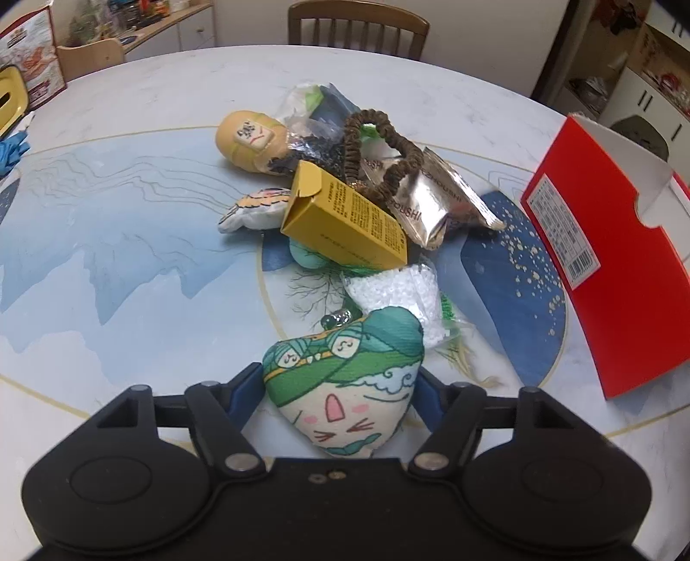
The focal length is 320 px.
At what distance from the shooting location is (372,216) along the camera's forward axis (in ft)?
0.584

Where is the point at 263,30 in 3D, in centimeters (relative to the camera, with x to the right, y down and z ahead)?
(-27.6, -96.4, 85.8)

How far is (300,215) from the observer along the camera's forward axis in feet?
0.520

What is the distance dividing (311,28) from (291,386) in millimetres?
1138

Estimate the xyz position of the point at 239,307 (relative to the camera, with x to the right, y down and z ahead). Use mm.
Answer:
(-61, 8, 190)

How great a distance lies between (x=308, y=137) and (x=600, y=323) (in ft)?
0.883

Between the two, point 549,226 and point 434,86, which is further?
point 434,86

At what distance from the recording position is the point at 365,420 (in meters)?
0.123

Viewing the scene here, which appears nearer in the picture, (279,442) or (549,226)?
(279,442)

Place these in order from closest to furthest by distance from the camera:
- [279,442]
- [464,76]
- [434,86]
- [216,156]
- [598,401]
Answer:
[279,442] → [598,401] → [216,156] → [434,86] → [464,76]

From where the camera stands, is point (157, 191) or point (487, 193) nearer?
point (157, 191)

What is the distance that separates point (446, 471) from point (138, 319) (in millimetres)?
195

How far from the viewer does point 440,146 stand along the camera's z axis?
0.993 feet

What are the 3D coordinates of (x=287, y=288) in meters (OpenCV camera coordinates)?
(-0.032, -0.003, 0.199)

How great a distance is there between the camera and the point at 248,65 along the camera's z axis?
1.253 feet

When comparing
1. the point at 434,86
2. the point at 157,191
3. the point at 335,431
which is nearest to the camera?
the point at 335,431

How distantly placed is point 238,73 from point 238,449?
481 millimetres

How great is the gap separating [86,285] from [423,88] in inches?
18.38

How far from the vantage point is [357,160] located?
0.212 metres

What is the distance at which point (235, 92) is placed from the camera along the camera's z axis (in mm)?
332

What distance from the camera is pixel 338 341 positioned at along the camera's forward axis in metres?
0.131

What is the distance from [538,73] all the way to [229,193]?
1.394 meters

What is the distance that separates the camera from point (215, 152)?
0.264 meters
